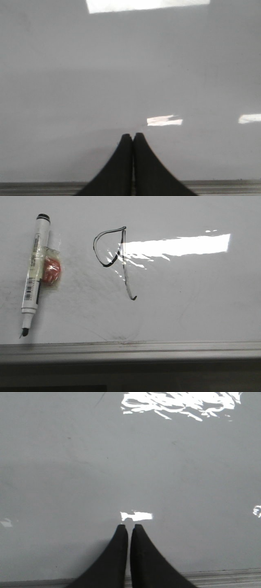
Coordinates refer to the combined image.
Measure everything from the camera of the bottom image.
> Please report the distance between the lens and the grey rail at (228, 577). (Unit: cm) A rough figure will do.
14 centimetres.
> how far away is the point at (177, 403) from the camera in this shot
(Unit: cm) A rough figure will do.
16 centimetres.
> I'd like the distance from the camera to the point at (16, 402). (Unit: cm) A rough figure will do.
14 centimetres.
